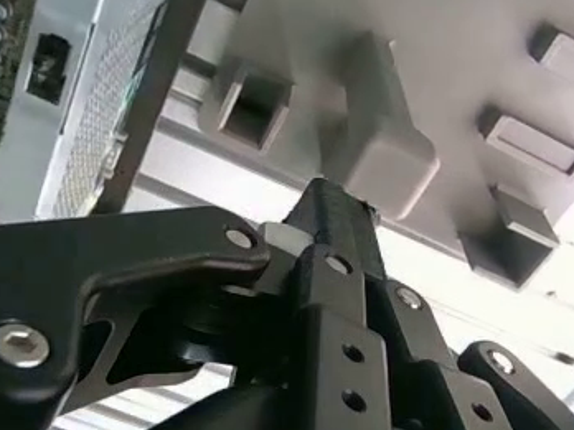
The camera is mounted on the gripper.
(1) Estimate depth: point (477, 229). In centimeters, please.
Solution: 39.2cm
(2) Tell me if point (226, 229) is farther away than the gray post at (390, 142). Return a boolean.
Solution: False
(3) Which is at a greater distance from the camera, point (566, 313) or point (253, 55)?
Solution: Point (566, 313)
